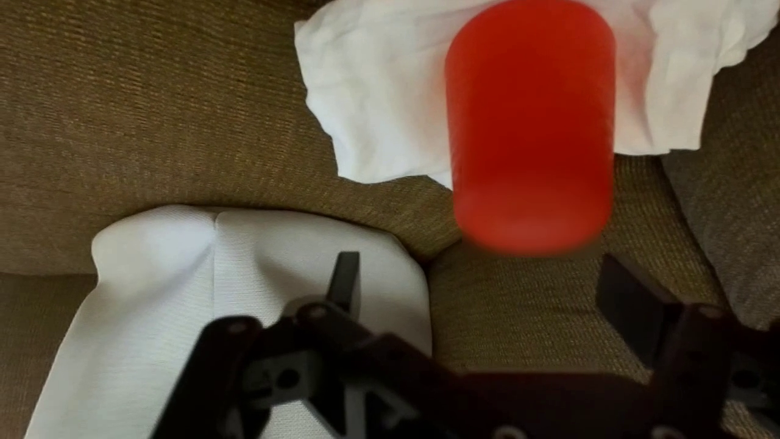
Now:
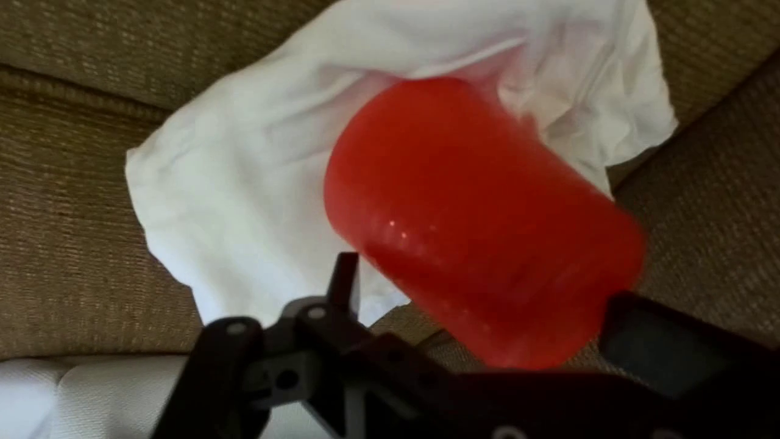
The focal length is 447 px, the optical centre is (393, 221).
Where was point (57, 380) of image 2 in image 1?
[213, 219]
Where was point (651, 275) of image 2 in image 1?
[717, 160]
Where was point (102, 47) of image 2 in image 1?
out of view
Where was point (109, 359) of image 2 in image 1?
[244, 210]
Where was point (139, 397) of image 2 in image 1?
[272, 237]
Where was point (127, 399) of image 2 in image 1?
[264, 238]
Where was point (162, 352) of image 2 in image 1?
[283, 207]
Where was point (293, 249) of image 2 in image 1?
[420, 115]
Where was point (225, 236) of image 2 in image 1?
[369, 101]
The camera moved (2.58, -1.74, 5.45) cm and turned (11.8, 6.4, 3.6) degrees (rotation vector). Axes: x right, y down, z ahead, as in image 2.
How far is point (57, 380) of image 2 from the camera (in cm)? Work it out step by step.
Same point in image 1: (213, 219)
Lens distortion: small
Without the rotation = (213, 219) rotated by (-11.8, -6.4, -3.6) degrees = (150, 329)
Parallax in x = 150 - 57 = 93 px
Pixels from centre = 150 - 393 = -243 px
Depth = (focal length * move right - pixels from centre * move ahead) / parallax = (447 * 2.58 - (-243) * 5.45) / 93 = (1153.26 - (-1324.35)) / 93 = 2477.61 / 93 = 26.6 cm
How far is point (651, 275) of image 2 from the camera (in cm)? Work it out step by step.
Same point in image 1: (717, 160)
Lens distortion: small
Without the rotation = (717, 160) rotated by (-11.8, -6.4, -3.6) degrees = (642, 236)
Parallax in y = 236 - 275 = -39 px
Pixels from centre = 236 - 221 = 15 px
Depth = (focal length * move down - pixels from centre * move ahead) / parallax = (447 * (-1.74) - 15 * 5.45) / (-39) = (-777.78 - 81.75) / (-39) = -859.53 / (-39) = 22.0 cm
